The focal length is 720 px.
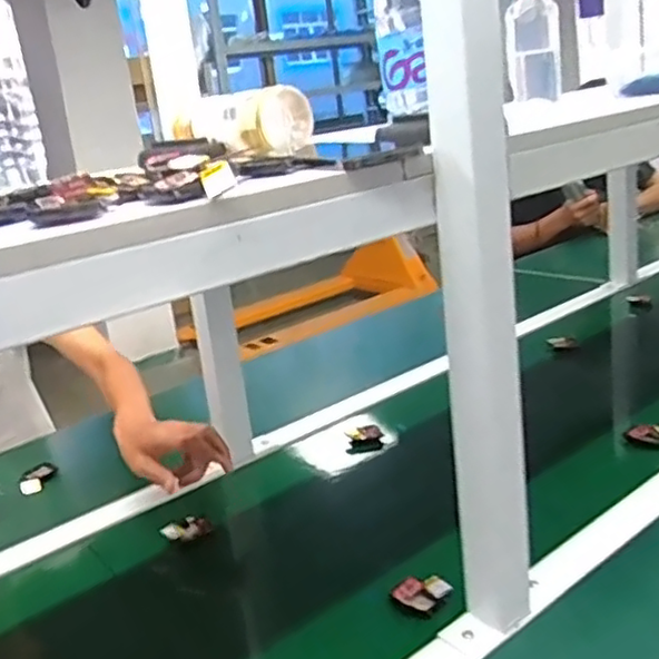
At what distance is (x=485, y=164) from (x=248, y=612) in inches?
30.03

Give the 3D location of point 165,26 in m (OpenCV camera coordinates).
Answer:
(-0.192, -0.355, 0.806)

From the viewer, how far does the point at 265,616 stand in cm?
104.0

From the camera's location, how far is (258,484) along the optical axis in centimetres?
100.4

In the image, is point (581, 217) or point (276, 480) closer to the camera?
point (276, 480)

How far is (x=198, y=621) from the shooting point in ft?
3.431

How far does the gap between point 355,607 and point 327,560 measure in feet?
0.238

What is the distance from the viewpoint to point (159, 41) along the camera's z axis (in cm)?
81.5

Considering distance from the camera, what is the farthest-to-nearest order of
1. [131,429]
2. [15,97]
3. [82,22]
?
1. [82,22]
2. [131,429]
3. [15,97]

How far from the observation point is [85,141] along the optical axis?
2591mm

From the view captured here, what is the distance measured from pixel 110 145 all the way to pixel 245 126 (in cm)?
210.7

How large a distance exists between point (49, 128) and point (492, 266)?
2449mm

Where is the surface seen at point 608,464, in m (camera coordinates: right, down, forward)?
(0.738, 0.356, 2.019)

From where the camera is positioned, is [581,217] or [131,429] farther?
[581,217]

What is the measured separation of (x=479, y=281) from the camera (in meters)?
0.556

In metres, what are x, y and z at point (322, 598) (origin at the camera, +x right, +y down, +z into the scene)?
(-0.012, 0.371, 1.029)

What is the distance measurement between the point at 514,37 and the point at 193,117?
447 millimetres

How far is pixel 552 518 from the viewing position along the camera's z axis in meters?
2.112

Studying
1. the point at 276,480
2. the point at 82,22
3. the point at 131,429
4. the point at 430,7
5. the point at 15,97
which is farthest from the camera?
the point at 82,22

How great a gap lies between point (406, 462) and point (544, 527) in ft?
4.240

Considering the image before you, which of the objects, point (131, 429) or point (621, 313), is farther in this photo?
point (621, 313)

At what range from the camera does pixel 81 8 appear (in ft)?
7.750

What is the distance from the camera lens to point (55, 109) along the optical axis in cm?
253.4
